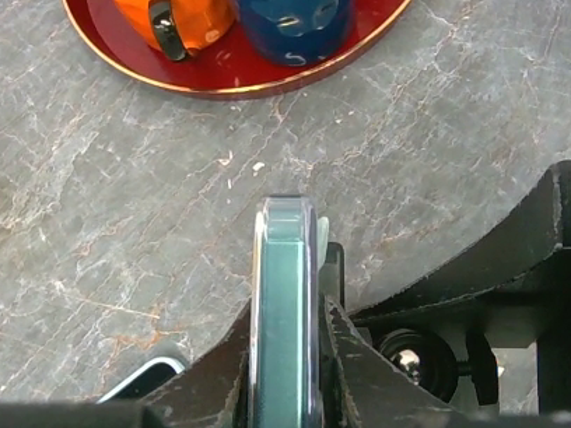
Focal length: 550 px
1. Find out if pixel column 97, row 63 is farther than 0.23 m from the camera
yes
2. I'm wondering how far pixel column 102, row 62 is from pixel column 48, row 383. In m, please.
roughly 0.244 m
3. Pixel column 293, row 214 or pixel column 130, row 283: which one is farther away from the camera?
pixel column 130, row 283
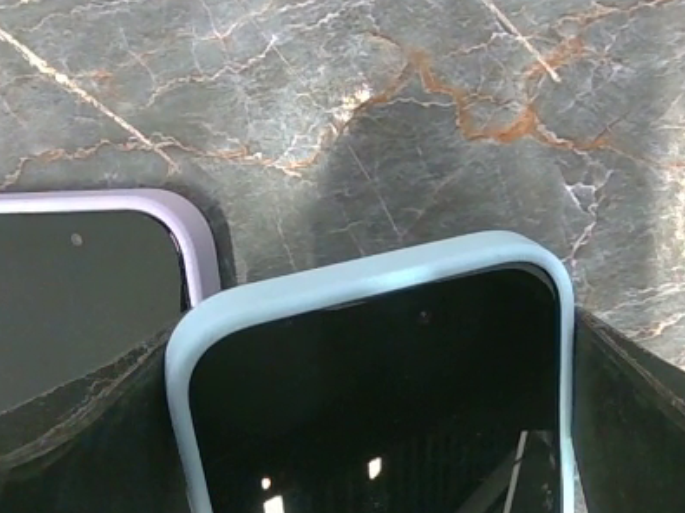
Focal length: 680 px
4. Find out if pixel column 665, row 347 is farther than 0.2 m from the camera
no
5. I'm wondering how far pixel column 540, row 141 is from pixel column 557, row 292. In m, please.
roughly 0.035 m
